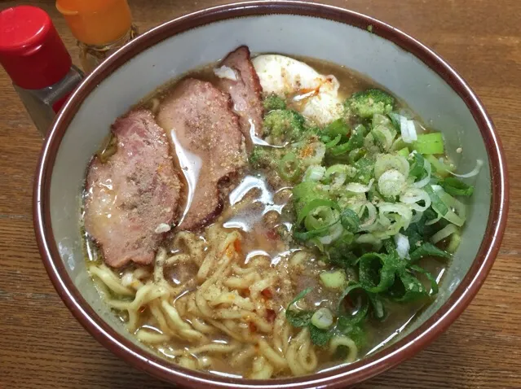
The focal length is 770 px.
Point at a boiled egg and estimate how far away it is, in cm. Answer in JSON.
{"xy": [301, 86], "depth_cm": 35.3}
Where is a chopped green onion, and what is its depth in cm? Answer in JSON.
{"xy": [315, 206], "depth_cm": 29.9}
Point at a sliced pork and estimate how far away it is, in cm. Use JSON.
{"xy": [132, 193], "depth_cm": 32.1}
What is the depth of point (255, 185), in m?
0.329
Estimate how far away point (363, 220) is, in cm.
29.5
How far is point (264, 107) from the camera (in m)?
0.348
